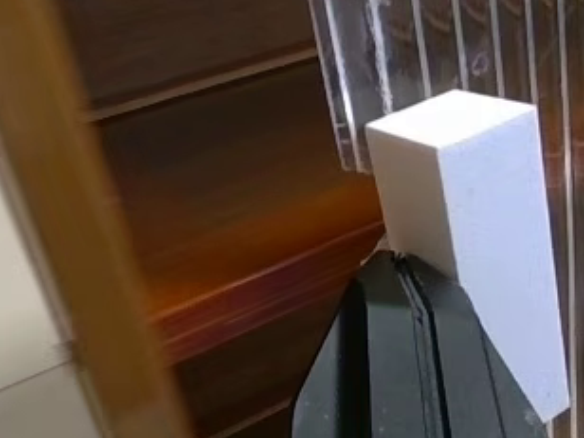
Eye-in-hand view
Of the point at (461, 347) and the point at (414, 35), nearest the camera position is the point at (461, 347).
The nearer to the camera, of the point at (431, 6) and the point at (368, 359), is the point at (368, 359).
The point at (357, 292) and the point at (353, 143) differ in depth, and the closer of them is the point at (357, 292).
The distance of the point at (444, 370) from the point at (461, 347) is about 0.5 centimeters.
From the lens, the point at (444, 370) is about 7.6 centimeters away.
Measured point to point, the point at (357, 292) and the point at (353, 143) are 2.8 centimeters apart.
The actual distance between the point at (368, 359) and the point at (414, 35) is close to 5.4 centimeters.
